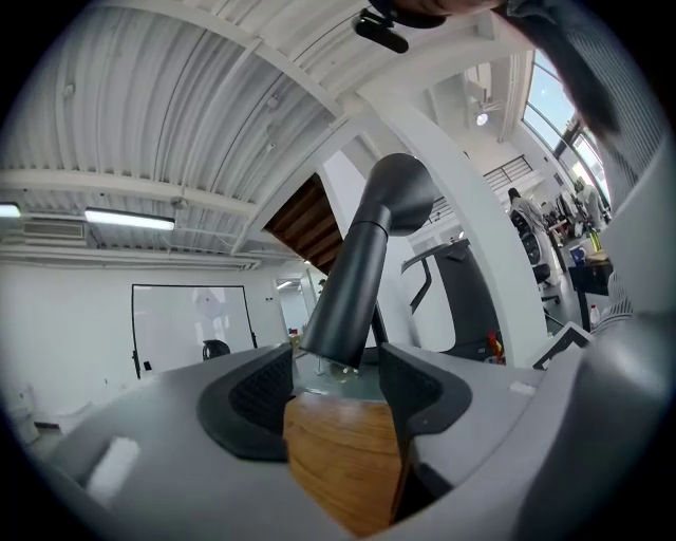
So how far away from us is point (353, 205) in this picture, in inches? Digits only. 67
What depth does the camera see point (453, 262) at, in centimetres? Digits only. 107
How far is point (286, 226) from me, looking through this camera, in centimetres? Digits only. 259
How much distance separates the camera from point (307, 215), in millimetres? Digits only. 2365
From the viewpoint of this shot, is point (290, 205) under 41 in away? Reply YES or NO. NO.
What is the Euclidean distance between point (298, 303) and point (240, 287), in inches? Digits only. 97
